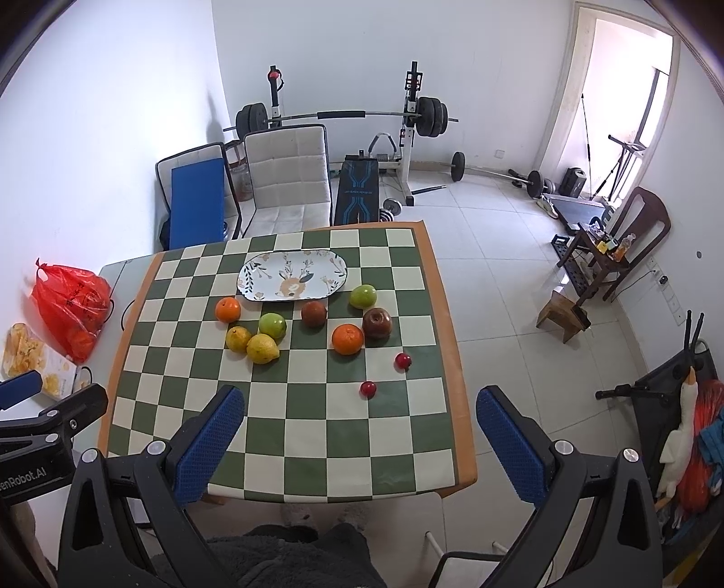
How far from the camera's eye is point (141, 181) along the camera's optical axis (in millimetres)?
923

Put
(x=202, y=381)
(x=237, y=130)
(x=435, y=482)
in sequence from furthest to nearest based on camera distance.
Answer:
(x=237, y=130), (x=202, y=381), (x=435, y=482)

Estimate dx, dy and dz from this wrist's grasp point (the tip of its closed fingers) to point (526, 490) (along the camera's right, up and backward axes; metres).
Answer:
(0.054, -0.024, 0.065)

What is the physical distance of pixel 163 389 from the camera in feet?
1.654

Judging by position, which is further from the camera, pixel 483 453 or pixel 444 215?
pixel 444 215

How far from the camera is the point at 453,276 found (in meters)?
1.619

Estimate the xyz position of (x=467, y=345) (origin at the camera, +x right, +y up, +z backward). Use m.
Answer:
(0.560, -0.199, -1.359)

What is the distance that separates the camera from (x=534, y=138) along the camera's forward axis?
1.975m

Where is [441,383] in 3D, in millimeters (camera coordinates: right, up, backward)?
(166, -154, -531)

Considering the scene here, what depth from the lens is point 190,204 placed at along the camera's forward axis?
1.078 meters

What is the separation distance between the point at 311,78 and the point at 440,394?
2287 mm

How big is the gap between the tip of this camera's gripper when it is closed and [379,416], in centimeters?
40.6

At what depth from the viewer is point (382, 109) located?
1.874 m

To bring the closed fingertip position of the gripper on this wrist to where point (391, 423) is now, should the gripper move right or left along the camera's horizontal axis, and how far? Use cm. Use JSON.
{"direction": "right", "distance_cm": 5.9}

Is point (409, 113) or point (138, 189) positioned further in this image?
point (409, 113)

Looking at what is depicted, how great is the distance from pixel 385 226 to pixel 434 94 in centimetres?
186.9

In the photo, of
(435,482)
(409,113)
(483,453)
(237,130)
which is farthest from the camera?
(409,113)

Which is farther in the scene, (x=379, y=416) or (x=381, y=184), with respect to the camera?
(x=381, y=184)

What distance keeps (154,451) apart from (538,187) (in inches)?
116.01

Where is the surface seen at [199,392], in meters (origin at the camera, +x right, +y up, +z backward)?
(-0.341, -0.184, -0.509)

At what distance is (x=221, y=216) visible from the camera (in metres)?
1.123

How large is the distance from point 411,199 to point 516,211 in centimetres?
98.9

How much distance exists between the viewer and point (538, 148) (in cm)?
205.9

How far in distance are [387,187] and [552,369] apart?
1845 millimetres

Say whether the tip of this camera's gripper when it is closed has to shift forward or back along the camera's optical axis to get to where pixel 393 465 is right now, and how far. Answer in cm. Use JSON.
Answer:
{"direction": "forward", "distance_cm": 31.3}

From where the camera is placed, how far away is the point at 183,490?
5.8cm

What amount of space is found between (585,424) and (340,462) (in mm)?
1471
